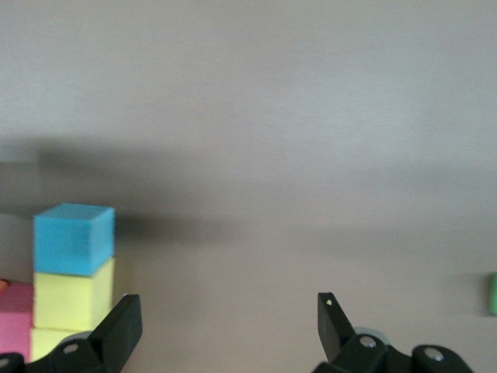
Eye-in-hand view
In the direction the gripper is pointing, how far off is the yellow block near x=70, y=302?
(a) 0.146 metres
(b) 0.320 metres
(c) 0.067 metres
(a) 0.146 metres

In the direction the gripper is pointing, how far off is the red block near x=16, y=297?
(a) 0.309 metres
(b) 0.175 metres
(b) 0.175 metres

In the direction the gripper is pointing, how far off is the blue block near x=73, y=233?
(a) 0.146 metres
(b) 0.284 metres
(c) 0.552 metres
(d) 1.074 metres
(a) 0.146 metres

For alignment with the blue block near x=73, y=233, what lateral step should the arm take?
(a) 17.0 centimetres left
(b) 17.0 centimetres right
(a) 17.0 centimetres left

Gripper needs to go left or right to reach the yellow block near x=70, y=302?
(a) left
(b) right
(a) left

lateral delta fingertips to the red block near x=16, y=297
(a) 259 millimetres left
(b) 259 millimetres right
(a) 259 millimetres left

